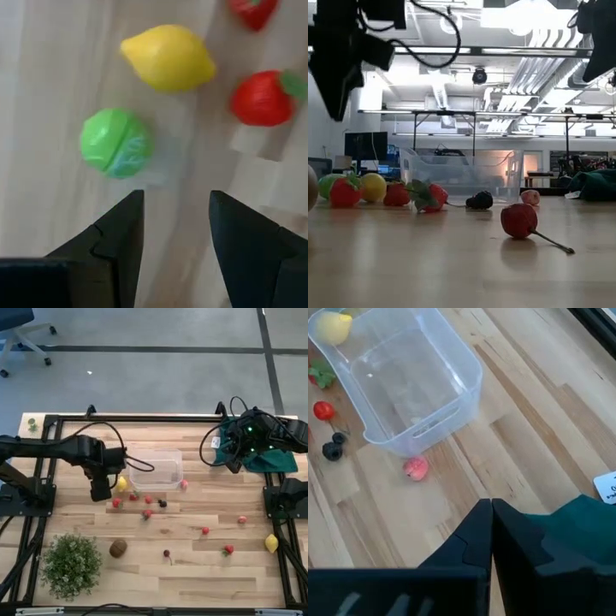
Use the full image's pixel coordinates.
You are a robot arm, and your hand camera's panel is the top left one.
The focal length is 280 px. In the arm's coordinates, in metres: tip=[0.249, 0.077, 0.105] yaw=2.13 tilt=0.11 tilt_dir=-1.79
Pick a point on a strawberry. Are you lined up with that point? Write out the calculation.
Strawberry: at (263, 97)
Where the gripper would land: (182, 141)
Gap right in the picture ≈ 0.052 m
Gap up in the picture ≈ 0.036 m
Picture right, in the arm's axes = (cos(yaw), sin(yaw)) = (cos(2.13), sin(2.13)) = (-0.531, 0.848)
Picture up, in the arm's axes = (-sin(yaw), cos(yaw)) = (-0.848, -0.531)
Move = gap right × picture right + gap up × picture up = 0.052 × (-0.531, 0.848) + 0.036 × (-0.848, -0.531) = (-0.058, 0.025) m
Target = tip + move = (0.249, 0.077) + (-0.058, 0.025) = (0.191, 0.102) m
Distance to move = √((-0.058)² + 0.025²) = 0.063 m
Lined up (within 0.02 m)? 0.063 ≥ 0.02, so no
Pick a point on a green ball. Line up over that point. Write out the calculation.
Green ball: at (115, 142)
Where the gripper would land: (182, 141)
Gap right in the picture ≈ -0.044 m
Gap up in the picture ≈ 0.009 m
Picture right, in the arm's axes = (cos(yaw), sin(yaw)) = (cos(2.13), sin(2.13)) = (-0.531, 0.848)
Picture up, in the arm's axes = (-sin(yaw), cos(yaw)) = (-0.848, -0.531)
Move = gap right × picture right + gap up × picture up = -0.044 × (-0.531, 0.848) + 0.009 × (-0.848, -0.531) = (0.016, -0.042) m
Target = tip + move = (0.249, 0.077) + (0.016, -0.042) = (0.265, 0.035) m
Distance to move = √(0.016² + (-0.042)²) = 0.045 m
Lined up already (within 0.02 m)? 0.045 ≥ 0.02, so no
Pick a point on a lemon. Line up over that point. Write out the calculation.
Lemon: at (168, 58)
Where the gripper would land: (182, 141)
Gap right in the picture ≈ -0.009 m
Gap up in the picture ≈ 0.061 m
Picture right, in the arm's axes = (cos(yaw), sin(yaw)) = (cos(2.13), sin(2.13)) = (-0.531, 0.848)
Picture up, in the arm's axes = (-sin(yaw), cos(yaw)) = (-0.848, -0.531)
Move = gap right × picture right + gap up × picture up = -0.009 × (-0.531, 0.848) + 0.061 × (-0.848, -0.531) = (-0.047, -0.040) m
Target = tip + move = (0.249, 0.077) + (-0.047, -0.040) = (0.202, 0.037) m
Distance to move = √((-0.047)² + (-0.040)²) = 0.062 m
Lined up already (within 0.02 m)? 0.062 ≥ 0.02, so no
